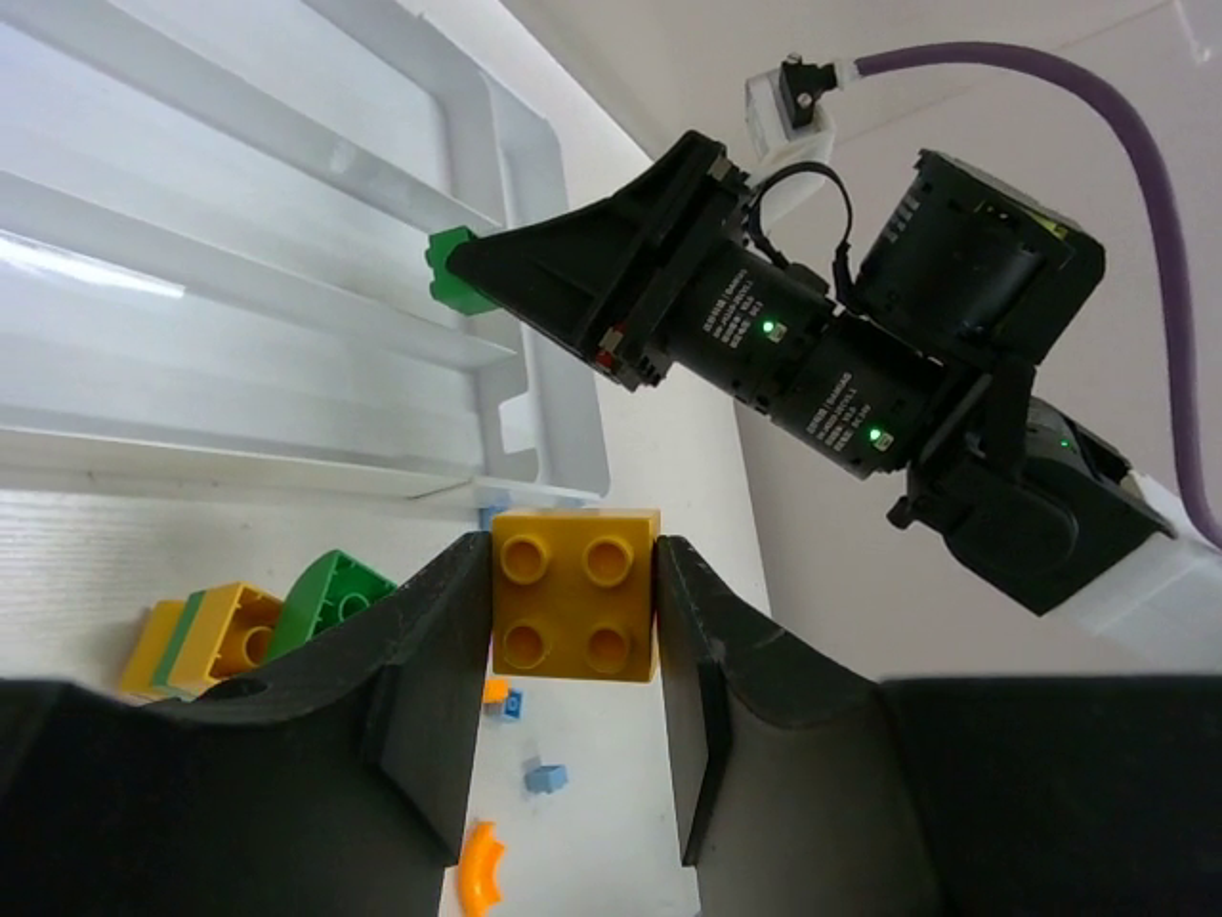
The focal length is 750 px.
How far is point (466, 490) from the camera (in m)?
0.367
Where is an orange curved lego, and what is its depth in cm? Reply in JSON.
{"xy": [482, 854], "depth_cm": 35.1}
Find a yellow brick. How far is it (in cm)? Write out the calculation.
Pixel: (569, 568)
Edge pixels: (576, 511), (576, 677)
Span in the image = 677 − 511 = 166 px
Real span ≈ 3.2 cm
Depth = focal length × real span / span in the image = 750 × 3.2 / 166 = 14.5 cm
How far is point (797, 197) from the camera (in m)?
0.335
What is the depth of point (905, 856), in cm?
3.7
